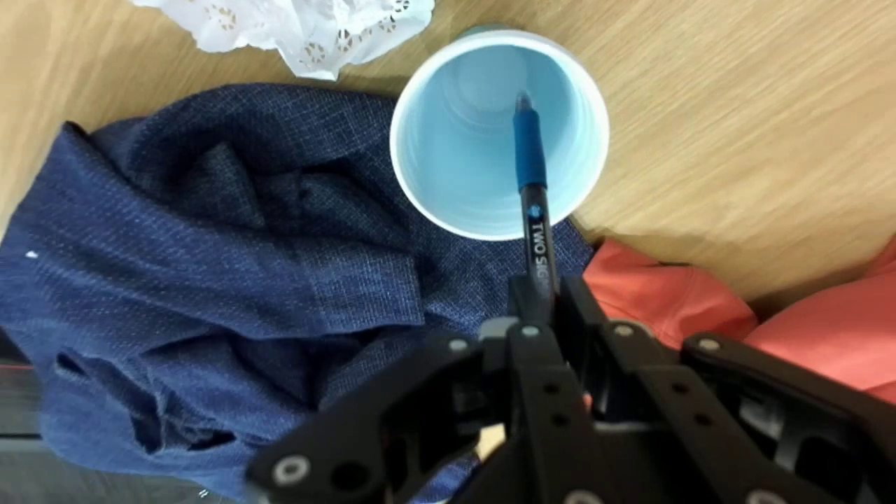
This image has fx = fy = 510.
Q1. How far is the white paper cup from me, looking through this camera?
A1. About 30.3 cm.

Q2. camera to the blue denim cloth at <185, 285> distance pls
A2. About 33.5 cm.

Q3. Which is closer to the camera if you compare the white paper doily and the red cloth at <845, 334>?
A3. The white paper doily.

